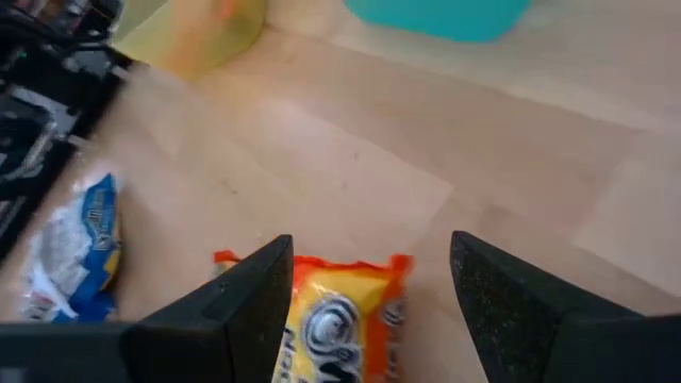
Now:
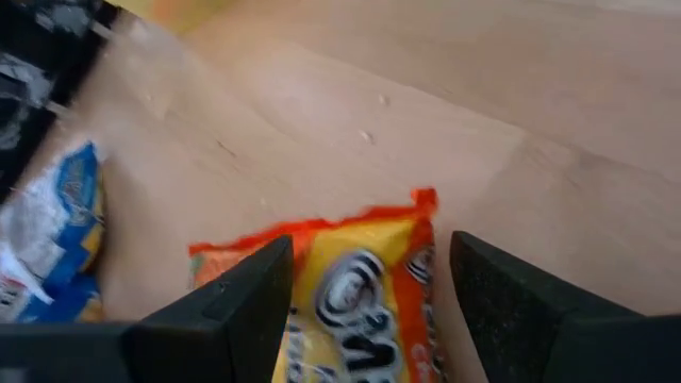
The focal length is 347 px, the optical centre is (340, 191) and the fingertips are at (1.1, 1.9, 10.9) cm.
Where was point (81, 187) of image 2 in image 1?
[101, 215]
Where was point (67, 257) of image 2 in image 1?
[90, 278]
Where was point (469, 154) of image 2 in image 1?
[412, 203]
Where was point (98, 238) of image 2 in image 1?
[116, 261]
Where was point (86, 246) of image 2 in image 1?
[107, 268]
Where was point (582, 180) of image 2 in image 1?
[488, 225]
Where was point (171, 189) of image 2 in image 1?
[183, 219]
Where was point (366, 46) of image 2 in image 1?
[342, 107]
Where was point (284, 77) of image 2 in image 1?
[278, 127]
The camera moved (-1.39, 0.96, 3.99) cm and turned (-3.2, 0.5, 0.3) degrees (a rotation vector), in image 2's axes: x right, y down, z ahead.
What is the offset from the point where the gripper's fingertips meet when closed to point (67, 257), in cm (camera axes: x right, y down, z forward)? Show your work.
Same point in image 1: (90, 278)
Lens distortion: small
Corrected for the turn = (90, 278) rotated by (3.2, -0.5, -0.3) degrees = (89, 259)
Parallax in x = 89 - 67 = 22 px
Pixels from centre = 89 - 340 = -251 px
Depth = (focal length * move right - pixels from centre * move ahead) / parallax = (347 * (-1.39) - (-251) * 3.99) / 22 = (-482.33 - (-1001.49)) / 22 = 519.16 / 22 = 23.6 cm
Right of the camera ≈ -18.8 cm
Down from the camera ≈ 4.6 cm
From the fingertips = (right, down, depth) - fingertips = (-18.8, 4.6, 23.6) - (1.1, 1.9, 10.9) = (-19.9, 2.7, 12.7) cm
Between the fingers? no
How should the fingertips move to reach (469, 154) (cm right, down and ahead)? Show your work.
Same point in image 1: (412, 203)
Lens distortion: small
Corrected for the turn = (412, 203) rotated by (3.2, -0.5, -0.3) degrees = (409, 183)
Parallax in x = 409 - 469 = -60 px
Pixels from centre = 409 - 340 = 69 px
Depth = (focal length * move right - pixels from centre * move ahead) / parallax = (347 * (-1.39) - 69 * 3.99) / (-60) = (-482.33 - 275.31) / (-60) = -757.64 / (-60) = 12.6 cm
Right of the camera = (x - centre x) * depth / focal length = (469 - 340) * 12.6 / 347 = 4.7 cm
Down from the camera = (y - centre y) * depth / focal length = (154 - 191) * 12.6 / 347 = -1.3 cm
From the fingertips = (right, down, depth) - fingertips = (4.7, -1.3, 12.6) - (1.1, 1.9, 10.9) = (3.6, -3.2, 1.7) cm
Between the fingers? no
